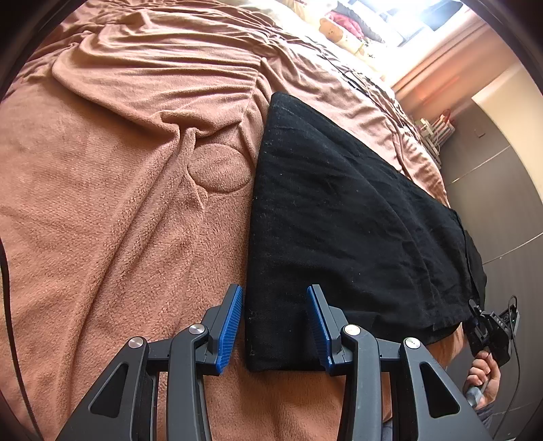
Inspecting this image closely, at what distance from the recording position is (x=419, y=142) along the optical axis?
0.629m

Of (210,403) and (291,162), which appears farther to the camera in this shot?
(291,162)

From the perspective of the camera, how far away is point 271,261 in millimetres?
128

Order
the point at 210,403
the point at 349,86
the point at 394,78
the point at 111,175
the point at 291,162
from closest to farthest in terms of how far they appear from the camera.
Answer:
the point at 210,403, the point at 111,175, the point at 291,162, the point at 349,86, the point at 394,78

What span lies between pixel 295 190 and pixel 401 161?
0.390m

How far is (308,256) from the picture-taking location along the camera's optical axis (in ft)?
0.455

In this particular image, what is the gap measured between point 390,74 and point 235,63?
5.033 feet

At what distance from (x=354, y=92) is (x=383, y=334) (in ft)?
1.673

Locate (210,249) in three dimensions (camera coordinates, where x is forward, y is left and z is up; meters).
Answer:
(0.134, 0.041, -0.010)

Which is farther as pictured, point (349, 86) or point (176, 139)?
point (349, 86)

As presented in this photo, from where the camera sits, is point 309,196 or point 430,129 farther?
point 430,129

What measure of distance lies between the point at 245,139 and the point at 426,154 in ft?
2.081

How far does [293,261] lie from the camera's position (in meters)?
0.132

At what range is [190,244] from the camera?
0.125 m

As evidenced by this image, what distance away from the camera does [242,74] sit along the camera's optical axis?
24.5 centimetres

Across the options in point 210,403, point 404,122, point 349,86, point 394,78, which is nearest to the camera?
point 210,403

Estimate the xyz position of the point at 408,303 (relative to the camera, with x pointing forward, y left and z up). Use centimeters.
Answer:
(15.6, -12.6, -6.4)

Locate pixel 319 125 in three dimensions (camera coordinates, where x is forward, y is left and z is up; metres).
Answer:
(0.220, -0.056, 0.130)

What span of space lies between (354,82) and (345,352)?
705 millimetres

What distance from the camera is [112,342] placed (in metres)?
0.077

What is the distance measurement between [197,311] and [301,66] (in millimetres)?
461

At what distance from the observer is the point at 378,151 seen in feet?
1.120

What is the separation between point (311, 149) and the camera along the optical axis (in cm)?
18.4
